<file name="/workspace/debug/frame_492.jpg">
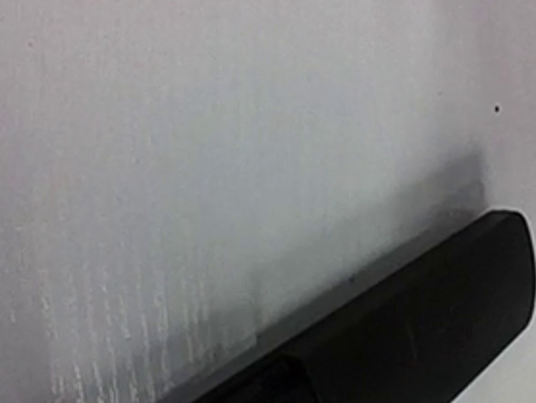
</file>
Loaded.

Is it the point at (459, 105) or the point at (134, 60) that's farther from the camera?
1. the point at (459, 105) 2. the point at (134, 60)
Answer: 1
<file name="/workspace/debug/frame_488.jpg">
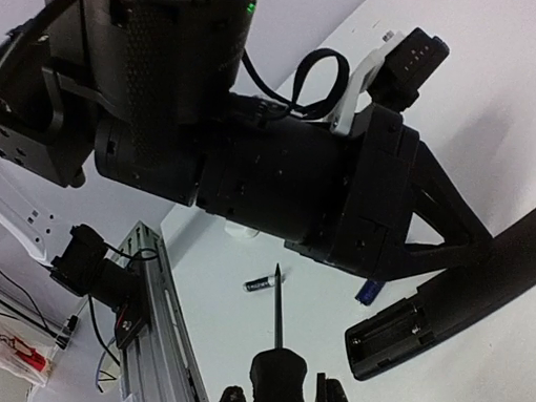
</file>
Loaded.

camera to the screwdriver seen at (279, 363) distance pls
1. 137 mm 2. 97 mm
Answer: 2
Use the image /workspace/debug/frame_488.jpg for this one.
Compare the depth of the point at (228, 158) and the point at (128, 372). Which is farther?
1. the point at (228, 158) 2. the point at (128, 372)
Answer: 2
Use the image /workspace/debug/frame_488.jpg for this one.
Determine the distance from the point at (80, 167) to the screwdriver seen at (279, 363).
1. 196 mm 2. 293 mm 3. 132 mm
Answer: 3
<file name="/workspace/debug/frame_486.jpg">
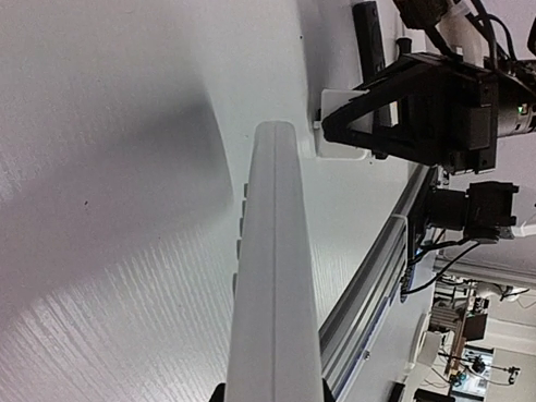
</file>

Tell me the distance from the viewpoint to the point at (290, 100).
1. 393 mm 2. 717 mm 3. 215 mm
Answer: 3
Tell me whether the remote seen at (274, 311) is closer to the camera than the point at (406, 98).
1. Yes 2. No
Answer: 1
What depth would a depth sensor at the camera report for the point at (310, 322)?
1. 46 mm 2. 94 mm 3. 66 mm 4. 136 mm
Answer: 3
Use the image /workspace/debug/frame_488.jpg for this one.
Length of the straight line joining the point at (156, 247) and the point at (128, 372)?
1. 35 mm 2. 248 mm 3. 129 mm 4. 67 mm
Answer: 2
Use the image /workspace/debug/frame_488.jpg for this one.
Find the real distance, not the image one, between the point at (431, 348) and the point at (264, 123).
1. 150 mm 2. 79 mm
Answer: 1
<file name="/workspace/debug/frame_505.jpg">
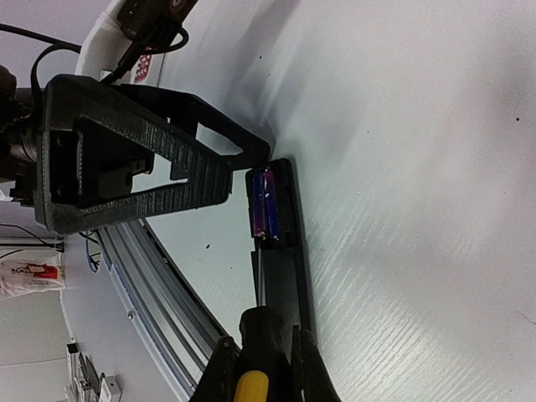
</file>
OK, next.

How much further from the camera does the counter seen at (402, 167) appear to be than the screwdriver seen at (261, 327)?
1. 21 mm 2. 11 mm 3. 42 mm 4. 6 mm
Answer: 3
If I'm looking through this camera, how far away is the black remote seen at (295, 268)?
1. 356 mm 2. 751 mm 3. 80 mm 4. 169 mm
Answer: 4
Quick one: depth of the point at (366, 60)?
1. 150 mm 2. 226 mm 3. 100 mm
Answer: 1
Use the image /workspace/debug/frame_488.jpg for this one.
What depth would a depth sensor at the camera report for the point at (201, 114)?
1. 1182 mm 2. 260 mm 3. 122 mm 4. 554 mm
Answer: 3
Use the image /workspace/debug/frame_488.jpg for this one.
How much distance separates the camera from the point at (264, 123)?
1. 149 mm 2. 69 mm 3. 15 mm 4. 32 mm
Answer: 1
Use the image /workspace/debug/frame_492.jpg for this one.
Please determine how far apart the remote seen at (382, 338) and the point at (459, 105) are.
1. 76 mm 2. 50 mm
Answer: 1
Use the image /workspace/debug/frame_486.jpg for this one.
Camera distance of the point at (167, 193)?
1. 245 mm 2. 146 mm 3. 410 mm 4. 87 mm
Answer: 2
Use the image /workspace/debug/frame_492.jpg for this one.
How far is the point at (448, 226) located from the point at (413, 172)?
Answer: 23 mm.
